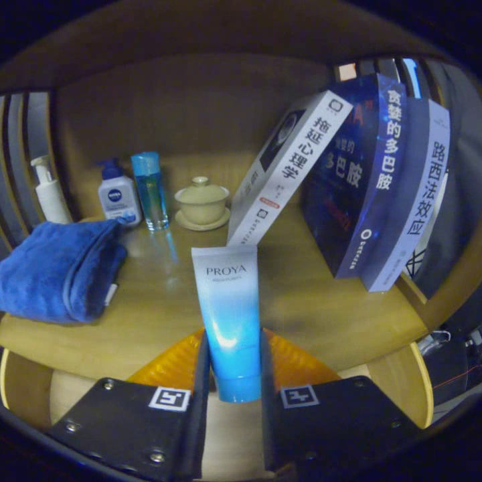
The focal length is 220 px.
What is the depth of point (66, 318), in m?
0.153
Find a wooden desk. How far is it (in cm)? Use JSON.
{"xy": [310, 301], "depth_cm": 21.2}
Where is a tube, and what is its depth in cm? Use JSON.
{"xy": [228, 314], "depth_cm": 11.9}
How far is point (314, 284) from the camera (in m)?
0.233
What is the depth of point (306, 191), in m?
0.345
